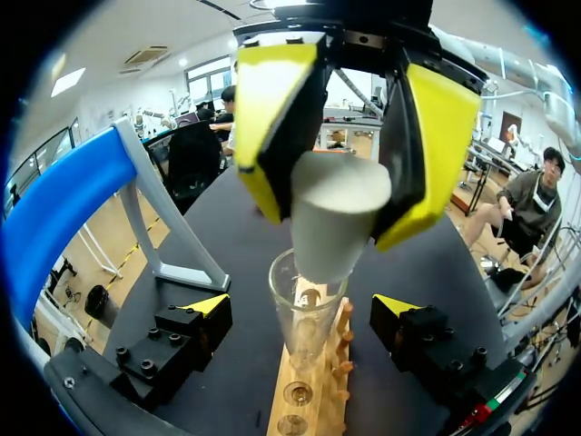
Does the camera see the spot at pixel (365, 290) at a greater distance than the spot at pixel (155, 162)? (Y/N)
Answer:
N
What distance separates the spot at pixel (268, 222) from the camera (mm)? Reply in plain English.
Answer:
398 mm or so.
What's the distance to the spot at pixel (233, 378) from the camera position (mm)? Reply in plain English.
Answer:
The spot at pixel (233, 378) sits about 171 mm away.
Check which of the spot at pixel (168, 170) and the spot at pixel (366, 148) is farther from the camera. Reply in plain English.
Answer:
It would be the spot at pixel (366, 148).
